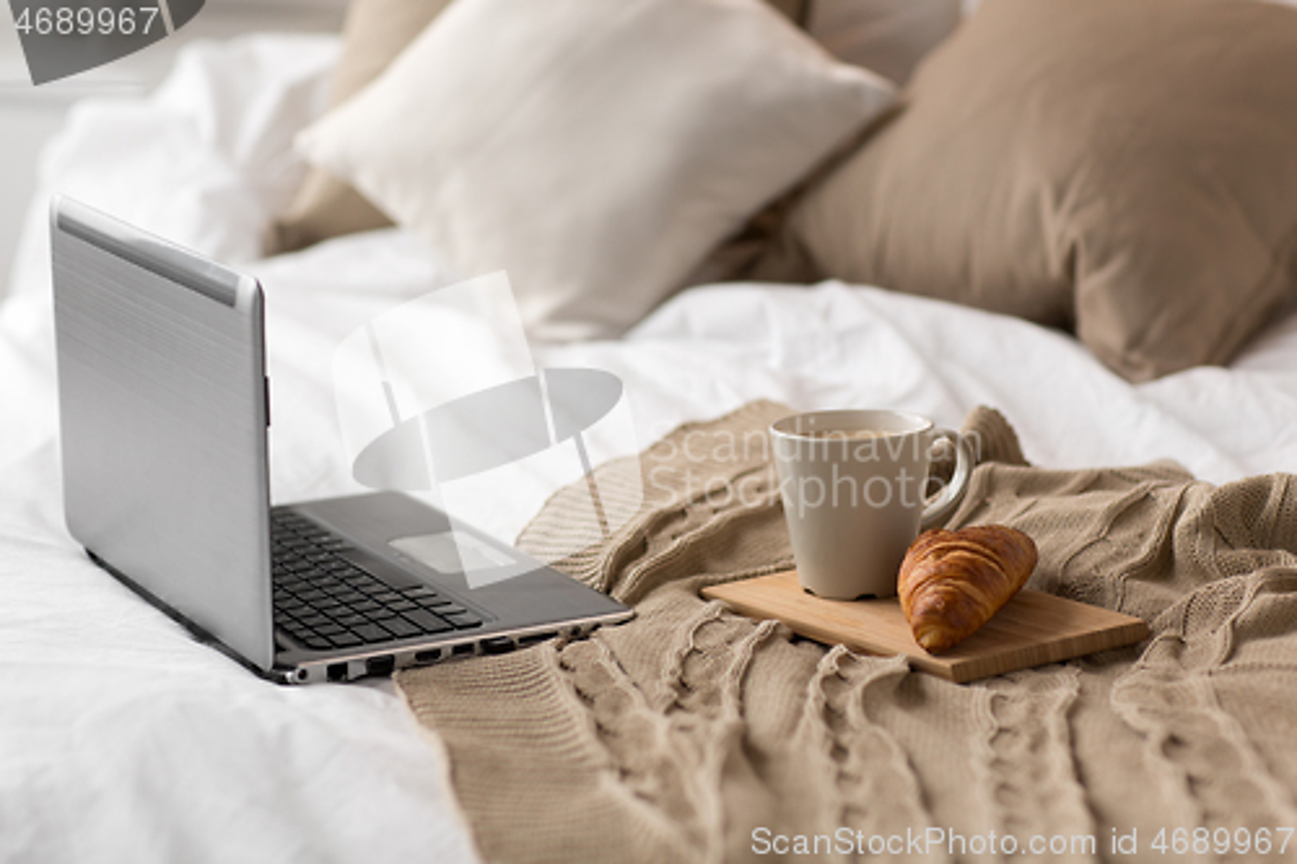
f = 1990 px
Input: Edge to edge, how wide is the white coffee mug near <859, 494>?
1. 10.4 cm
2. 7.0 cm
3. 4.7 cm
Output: 1.
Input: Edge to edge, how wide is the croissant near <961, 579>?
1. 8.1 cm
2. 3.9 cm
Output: 1.
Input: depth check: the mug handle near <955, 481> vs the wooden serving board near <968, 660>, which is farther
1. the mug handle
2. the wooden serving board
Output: 1.
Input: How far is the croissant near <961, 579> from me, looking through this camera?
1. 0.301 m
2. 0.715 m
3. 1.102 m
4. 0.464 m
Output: 3.
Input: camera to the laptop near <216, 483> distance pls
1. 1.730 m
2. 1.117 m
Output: 2.
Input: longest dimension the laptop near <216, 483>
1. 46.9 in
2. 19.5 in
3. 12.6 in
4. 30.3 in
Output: 3.
